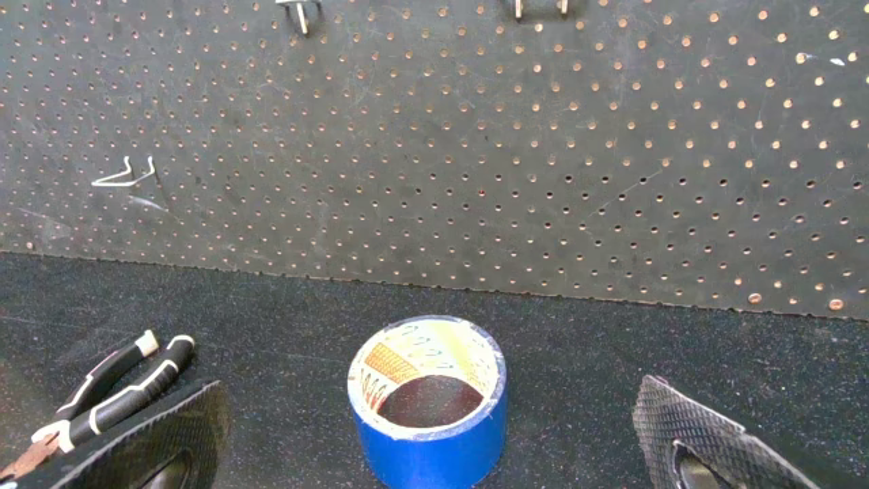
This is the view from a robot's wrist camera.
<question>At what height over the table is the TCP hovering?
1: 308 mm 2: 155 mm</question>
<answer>2: 155 mm</answer>
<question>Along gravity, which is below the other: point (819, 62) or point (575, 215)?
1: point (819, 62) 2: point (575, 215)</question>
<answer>2: point (575, 215)</answer>
